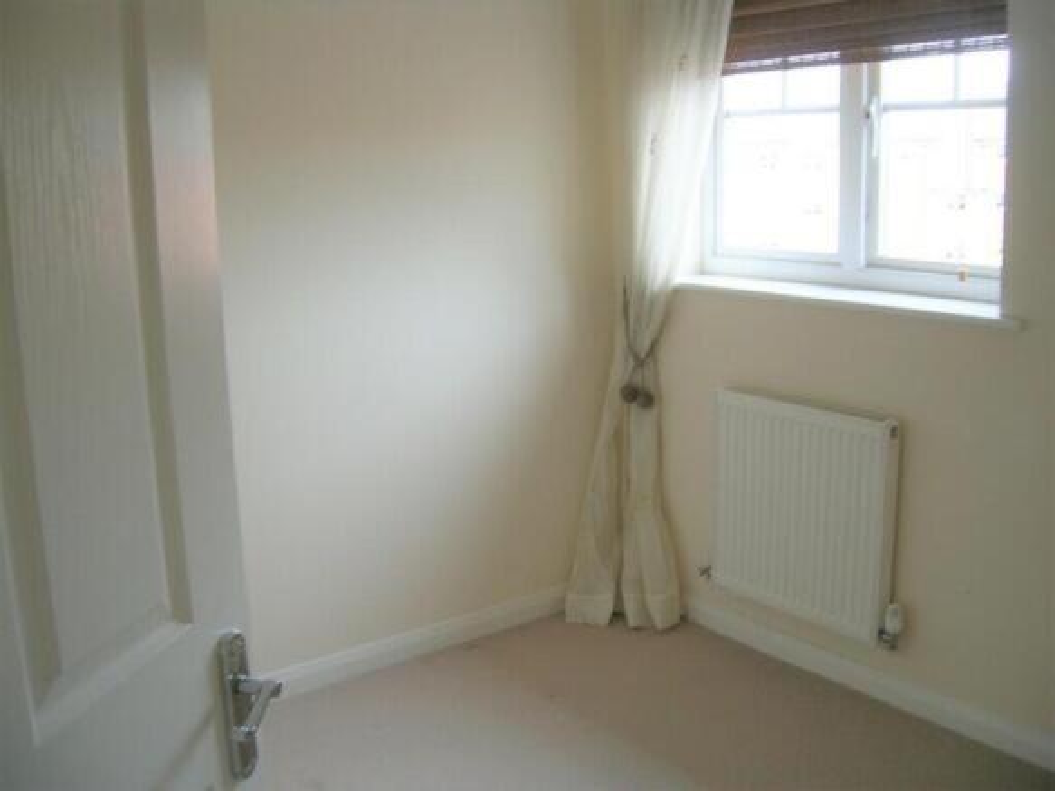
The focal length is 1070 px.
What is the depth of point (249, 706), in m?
0.96
